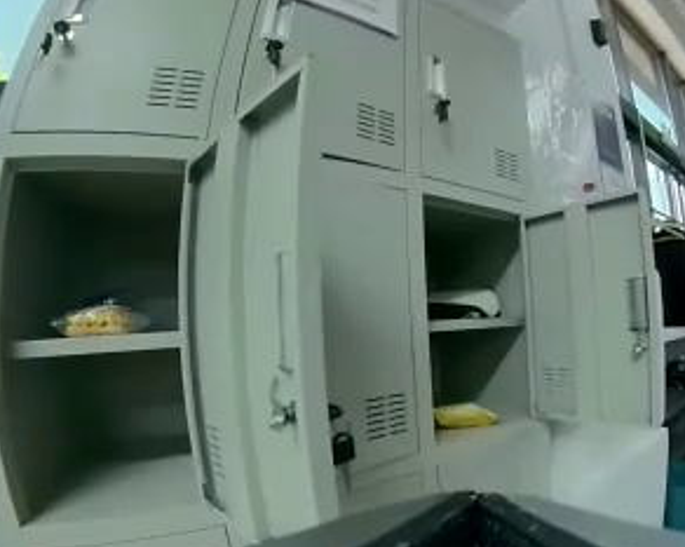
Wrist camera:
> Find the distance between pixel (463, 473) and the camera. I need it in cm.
roughly 51.0 cm
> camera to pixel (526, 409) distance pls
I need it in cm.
roughly 64.8 cm
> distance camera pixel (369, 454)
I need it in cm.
roughly 46.5 cm
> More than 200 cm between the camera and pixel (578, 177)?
no
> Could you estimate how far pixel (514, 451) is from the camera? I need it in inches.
roughly 21.8 in
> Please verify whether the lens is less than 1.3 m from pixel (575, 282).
yes
